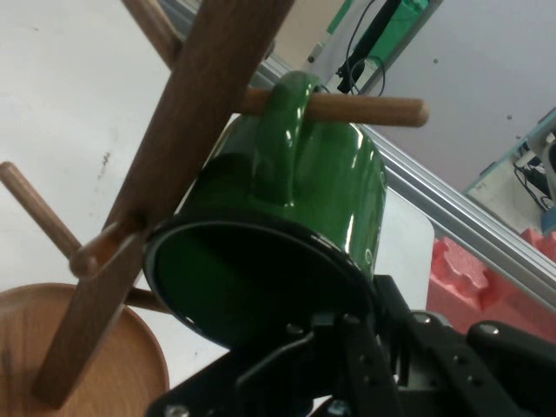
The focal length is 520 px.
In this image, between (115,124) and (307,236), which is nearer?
(307,236)

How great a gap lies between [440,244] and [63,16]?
3.029ft

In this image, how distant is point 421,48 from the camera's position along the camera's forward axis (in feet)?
3.52

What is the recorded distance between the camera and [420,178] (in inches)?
39.22

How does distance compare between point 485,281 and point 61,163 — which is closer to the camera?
point 61,163

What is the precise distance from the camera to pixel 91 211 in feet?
1.56

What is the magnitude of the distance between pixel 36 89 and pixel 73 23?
0.475 ft

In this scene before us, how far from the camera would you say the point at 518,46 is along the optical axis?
3.343 feet

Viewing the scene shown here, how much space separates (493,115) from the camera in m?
1.10

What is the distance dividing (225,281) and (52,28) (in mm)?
529

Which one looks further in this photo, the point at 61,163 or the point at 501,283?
the point at 501,283

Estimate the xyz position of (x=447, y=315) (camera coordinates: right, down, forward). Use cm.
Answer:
(39.4, 25.2, 123.3)

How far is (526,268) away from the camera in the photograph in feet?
3.40

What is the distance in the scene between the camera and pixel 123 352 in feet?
1.26

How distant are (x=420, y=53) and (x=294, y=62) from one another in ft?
0.92

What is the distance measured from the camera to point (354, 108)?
0.17 metres

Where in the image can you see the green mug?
(330, 192)

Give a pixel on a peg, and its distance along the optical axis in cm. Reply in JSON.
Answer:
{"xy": [374, 108], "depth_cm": 16.9}

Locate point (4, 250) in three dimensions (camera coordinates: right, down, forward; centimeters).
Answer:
(-21.0, 3.3, 40.7)
